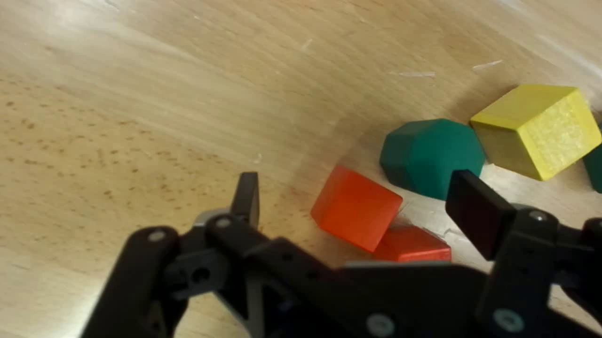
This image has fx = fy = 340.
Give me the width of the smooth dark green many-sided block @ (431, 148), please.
about 50 millimetres
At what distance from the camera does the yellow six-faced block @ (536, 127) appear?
about 172 millimetres
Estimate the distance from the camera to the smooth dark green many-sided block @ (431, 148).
about 160 millimetres
